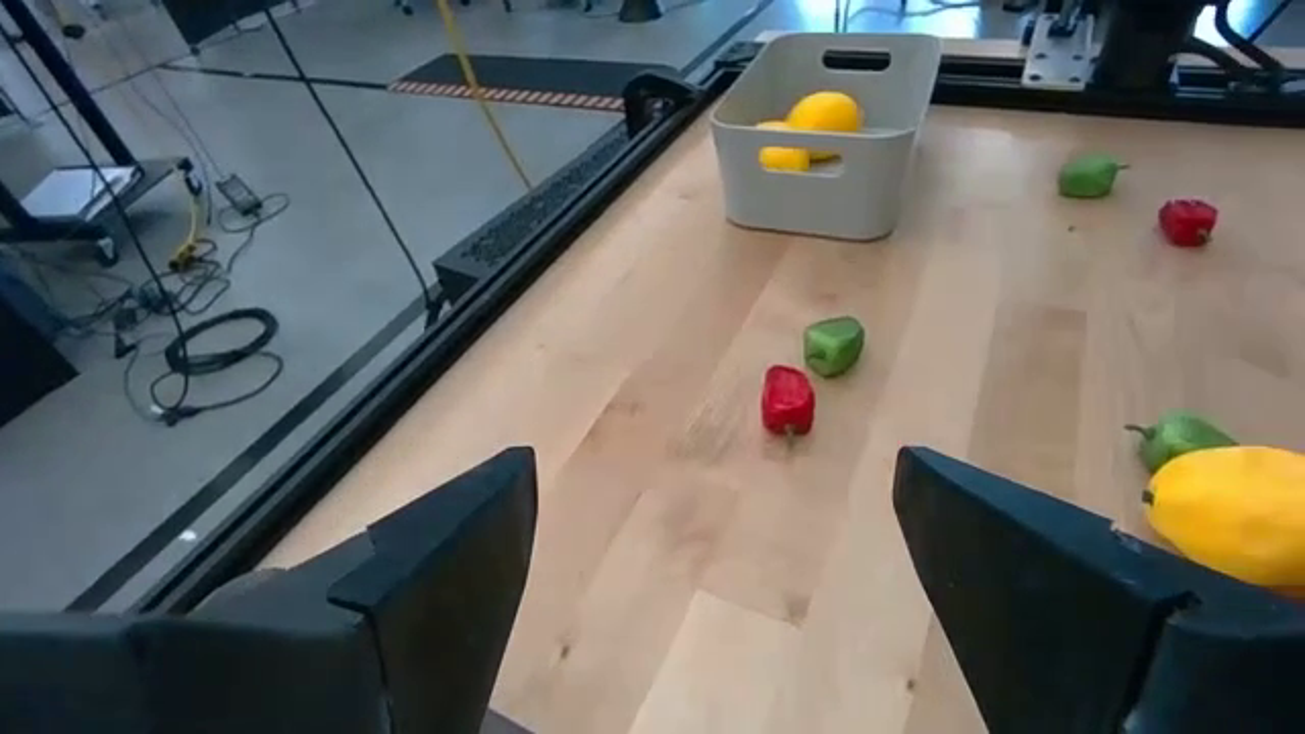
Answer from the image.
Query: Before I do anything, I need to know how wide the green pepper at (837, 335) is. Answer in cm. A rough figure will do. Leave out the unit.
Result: 3
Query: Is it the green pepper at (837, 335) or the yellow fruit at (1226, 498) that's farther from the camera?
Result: green pepper
